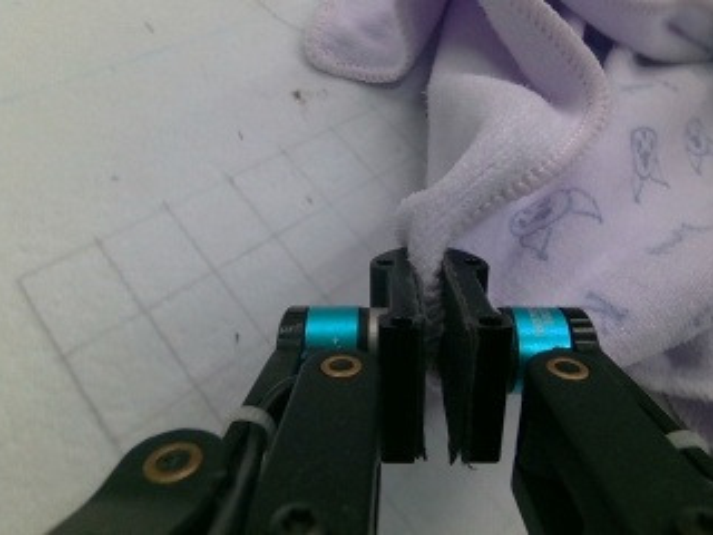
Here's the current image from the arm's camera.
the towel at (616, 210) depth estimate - 0.16 metres
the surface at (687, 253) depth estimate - 0.13 metres
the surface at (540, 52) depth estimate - 0.13 metres
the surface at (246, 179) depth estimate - 0.15 metres
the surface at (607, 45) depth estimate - 0.19 metres
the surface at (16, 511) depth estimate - 0.10 metres
